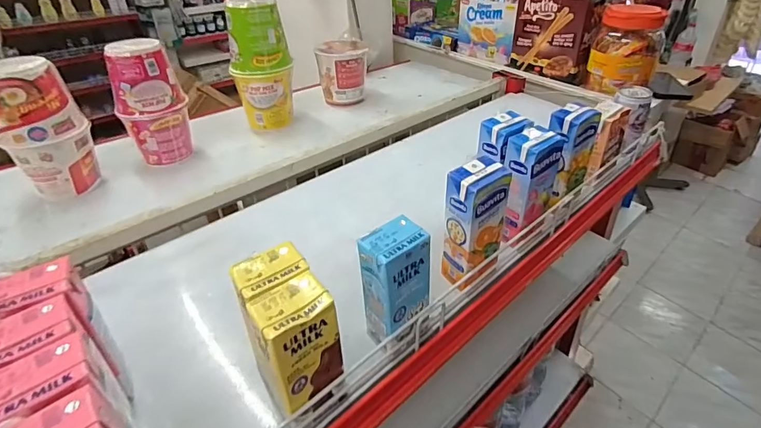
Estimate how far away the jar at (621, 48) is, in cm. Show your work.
Opposite edges: (631, 3), (611, 94)
Actual size ≈ 19.2 cm
Size in pixels = √((631 − 611)² + (94 − 3)²) = 93 px
Focal length ≈ 410 px
Depth = focal length × actual size ÷ size in pixels = 410 × 19.2 ÷ 93 = 84.6 cm
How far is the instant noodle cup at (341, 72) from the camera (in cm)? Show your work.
Opposite edges: (342, 39), (342, 106)
Actual size ≈ 13.7 cm
Size in pixels = 106 − 39 = 67 px
Depth = focal length × actual size ÷ size in pixels = 410 × 13.7 ÷ 67 = 83.8 cm
